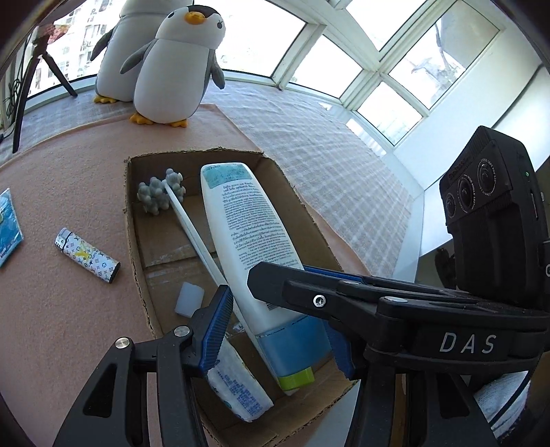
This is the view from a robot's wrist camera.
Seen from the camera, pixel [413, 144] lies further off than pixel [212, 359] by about 94.8 cm.
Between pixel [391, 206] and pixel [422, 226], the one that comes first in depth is pixel [391, 206].
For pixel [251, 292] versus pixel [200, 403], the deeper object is pixel [200, 403].
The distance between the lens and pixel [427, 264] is 49.2 cm.
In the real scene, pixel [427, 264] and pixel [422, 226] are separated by 23.2 cm, point to point.
